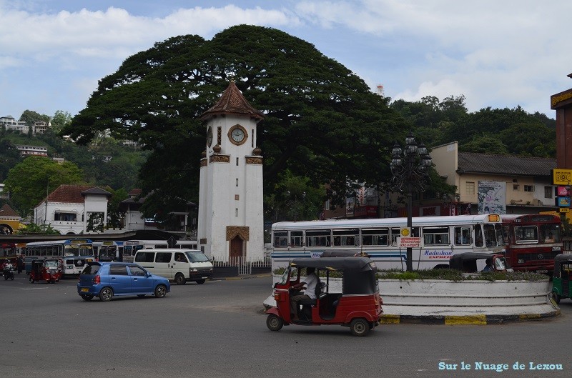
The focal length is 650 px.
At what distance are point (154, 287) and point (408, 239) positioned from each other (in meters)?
10.6

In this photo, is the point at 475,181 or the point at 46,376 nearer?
the point at 46,376

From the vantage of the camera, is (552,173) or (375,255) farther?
(552,173)

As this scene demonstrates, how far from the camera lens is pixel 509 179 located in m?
55.8

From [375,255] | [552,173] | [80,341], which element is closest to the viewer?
[80,341]

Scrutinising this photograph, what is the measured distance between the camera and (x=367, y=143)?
46.2 meters

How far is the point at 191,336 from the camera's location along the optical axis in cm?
1412

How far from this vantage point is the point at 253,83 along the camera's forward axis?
47125mm

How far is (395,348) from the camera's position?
483 inches

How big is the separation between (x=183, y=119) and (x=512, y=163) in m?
30.3

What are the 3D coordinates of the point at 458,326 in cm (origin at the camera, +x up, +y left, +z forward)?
(-342, -430, 1616)

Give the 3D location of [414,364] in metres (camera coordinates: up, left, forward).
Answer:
(-2.82, -2.06, 10.42)

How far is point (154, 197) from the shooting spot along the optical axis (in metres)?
50.2

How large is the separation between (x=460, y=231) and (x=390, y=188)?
71.6ft

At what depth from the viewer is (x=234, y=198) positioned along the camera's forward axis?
1695 inches

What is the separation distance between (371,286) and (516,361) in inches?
167

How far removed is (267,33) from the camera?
4956cm

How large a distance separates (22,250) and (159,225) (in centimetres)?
1756

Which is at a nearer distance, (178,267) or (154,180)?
(178,267)

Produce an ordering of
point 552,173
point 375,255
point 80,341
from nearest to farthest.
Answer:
point 80,341 → point 375,255 → point 552,173

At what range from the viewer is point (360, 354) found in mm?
11547

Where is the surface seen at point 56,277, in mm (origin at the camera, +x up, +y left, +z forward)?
(-5067, 13096, 37094)

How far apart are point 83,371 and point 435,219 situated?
21.2 meters
